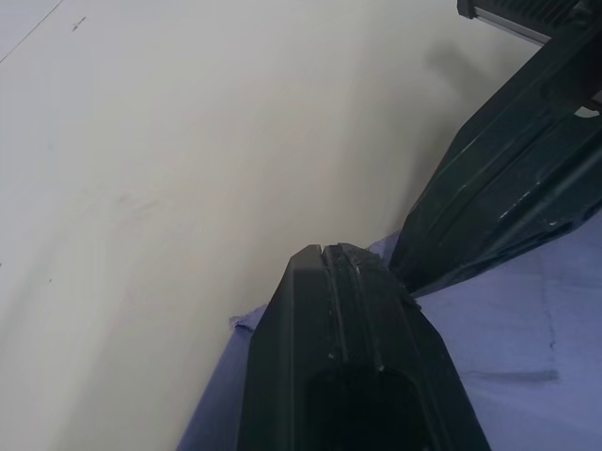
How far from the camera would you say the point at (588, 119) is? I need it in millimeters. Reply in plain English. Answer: From the lens, the point at (588, 119) is about 67 millimeters away.
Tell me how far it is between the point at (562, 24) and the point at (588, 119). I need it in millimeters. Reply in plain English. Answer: The point at (588, 119) lies at a distance from the point at (562, 24) of about 43 millimeters.
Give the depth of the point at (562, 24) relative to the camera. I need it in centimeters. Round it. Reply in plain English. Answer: Relative to the camera, the point at (562, 24) sits at a depth of 9 centimeters.
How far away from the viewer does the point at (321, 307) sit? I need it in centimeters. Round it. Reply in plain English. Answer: The point at (321, 307) lies at roughly 6 centimeters from the camera.
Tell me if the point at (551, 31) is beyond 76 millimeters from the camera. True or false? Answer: True.
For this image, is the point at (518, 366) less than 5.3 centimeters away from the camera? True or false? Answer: False.
